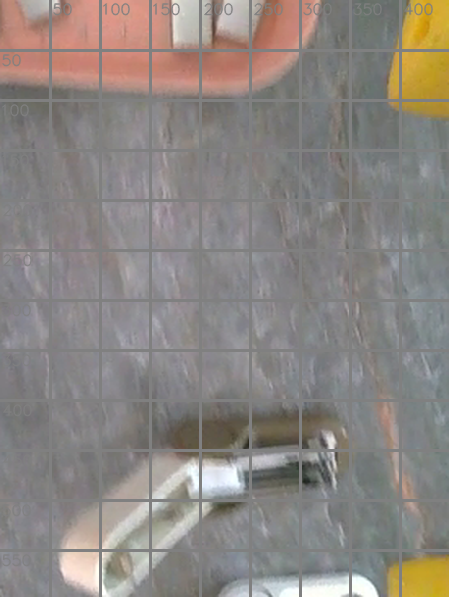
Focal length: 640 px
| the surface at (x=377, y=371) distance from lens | 23.3 cm |
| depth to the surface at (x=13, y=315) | 22.5 cm |
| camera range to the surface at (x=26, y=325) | 22.6 cm |
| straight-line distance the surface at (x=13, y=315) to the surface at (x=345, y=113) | 13.1 cm |
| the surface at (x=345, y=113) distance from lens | 20.7 cm |
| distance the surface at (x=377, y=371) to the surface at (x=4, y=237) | 14.0 cm |
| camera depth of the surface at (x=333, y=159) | 21.1 cm |
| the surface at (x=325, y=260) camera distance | 22.1 cm |
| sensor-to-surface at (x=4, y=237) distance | 21.7 cm |
